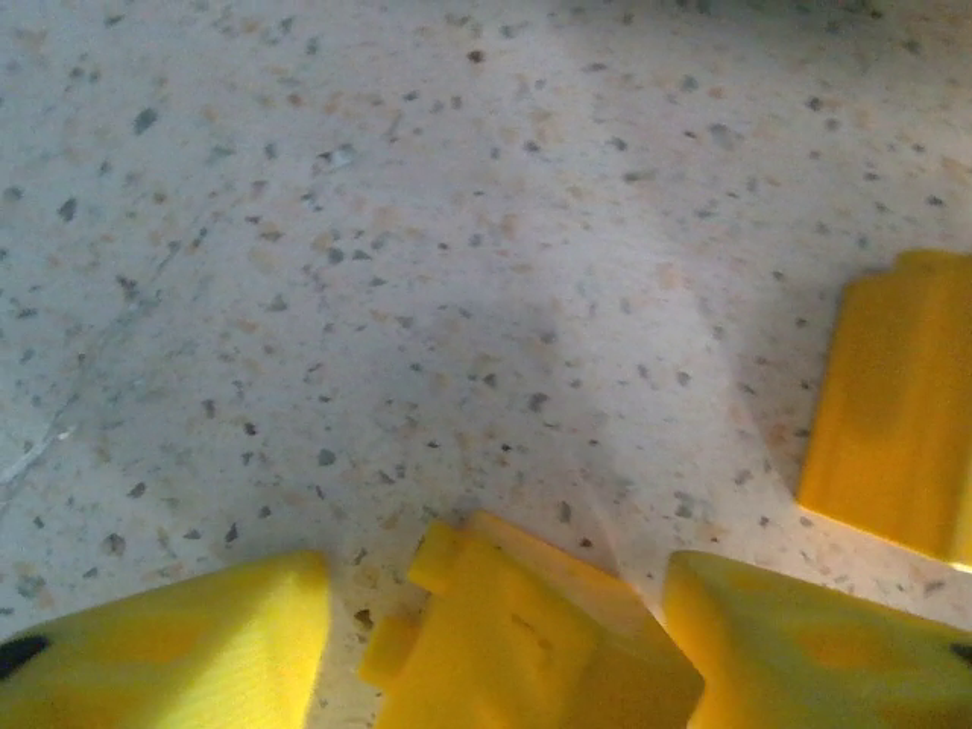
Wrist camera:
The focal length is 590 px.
Laterally, the yellow lego near (x=524, y=640) lies away from the gripper tips by 0.4 centimetres to the right.
